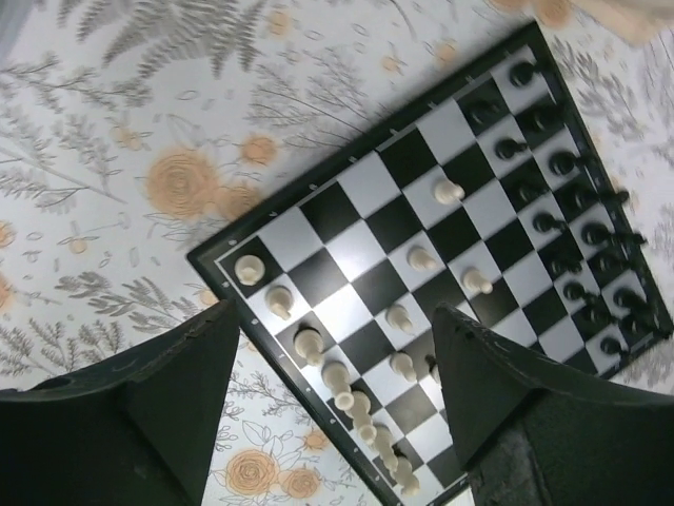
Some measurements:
**What's the distance to point (329, 389) from the camera position?**
Around 29.2 cm.

**Distance of point (318, 487) from camera < 20 cm?**
No.

**Tell me the distance between the camera and point (236, 222).**
Around 26.4 cm.

**I'd like the distance from the camera to point (450, 442).**
Around 32.0 cm.

**what is distance between point (549, 452) and point (318, 487)**
Around 30.4 cm.

**Distance of point (236, 222) relative to point (329, 389)?**
Around 13.3 cm.

